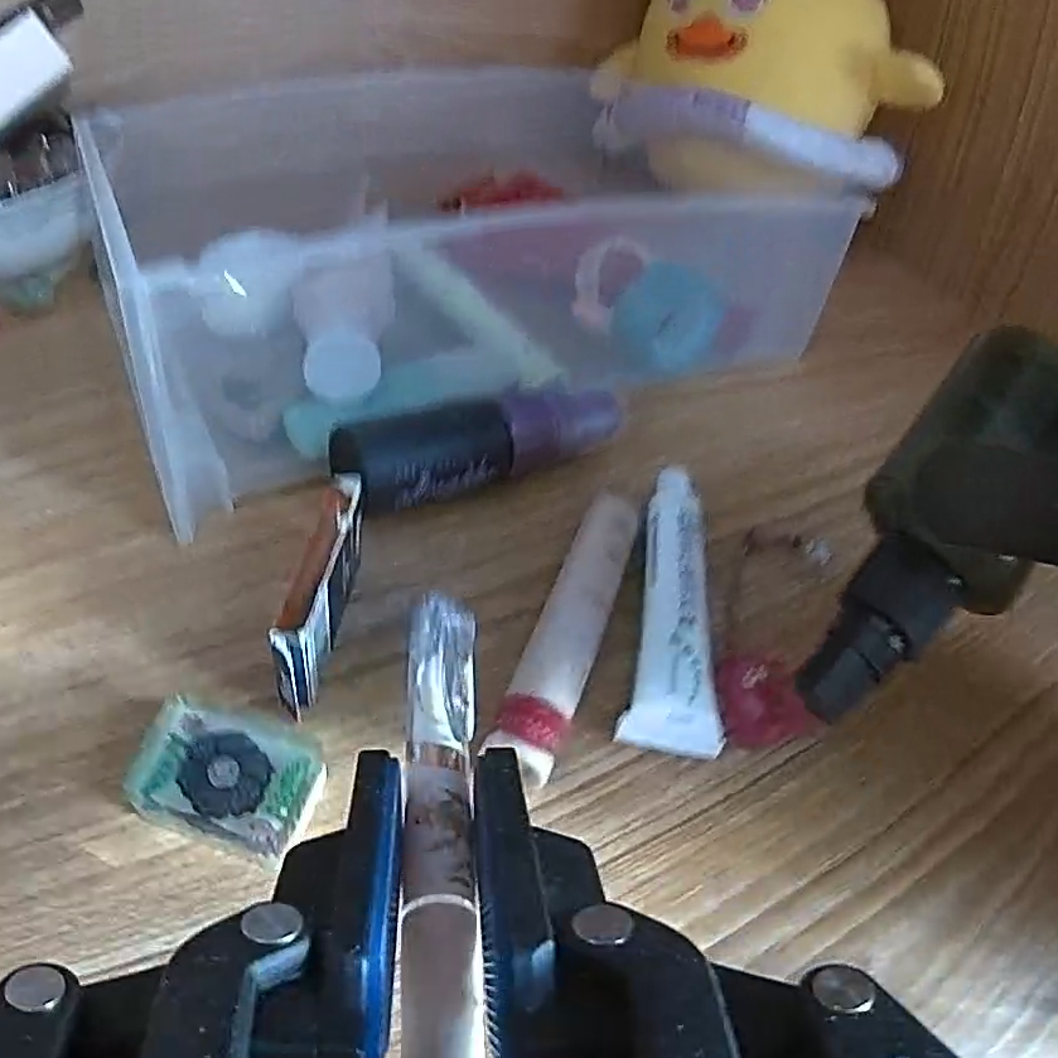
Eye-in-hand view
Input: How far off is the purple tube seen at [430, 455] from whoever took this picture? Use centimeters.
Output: 19.0 cm
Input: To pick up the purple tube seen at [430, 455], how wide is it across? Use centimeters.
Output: 2.2 cm
